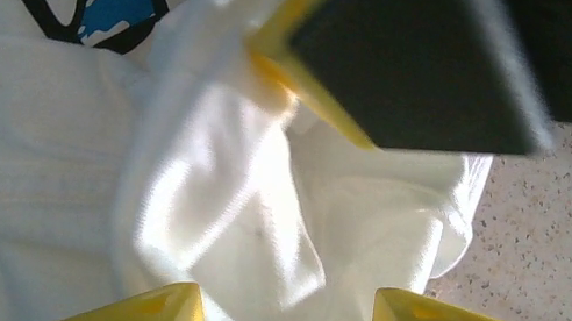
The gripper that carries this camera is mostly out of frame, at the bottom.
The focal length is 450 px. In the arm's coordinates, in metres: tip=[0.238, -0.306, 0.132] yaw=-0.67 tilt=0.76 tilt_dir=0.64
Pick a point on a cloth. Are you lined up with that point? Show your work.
Cloth: pixel (84, 177)
Going straight down, the gripper lands at: (228, 284)
Offset right in the picture ~ -0.055 m
Offset up in the picture ~ 0.037 m
Picture right, in the arm's axes = (cos(yaw), sin(yaw)) = (cos(-0.67), sin(-0.67)) = (0.784, -0.621)
Picture up, in the arm's axes = (-sin(yaw), cos(yaw)) = (0.621, 0.784)
Move = offset right * picture right + offset up * picture up = -0.055 * (0.784, -0.621) + 0.037 * (0.621, 0.784) = (-0.020, 0.063) m
New position = tip + move = (0.238, -0.306) + (-0.020, 0.063) = (0.218, -0.243) m
Distance to move = sqrt((-0.020)**2 + 0.063**2) = 0.066 m
Lined up (within 0.02 m)? 0.066 >= 0.02, so no
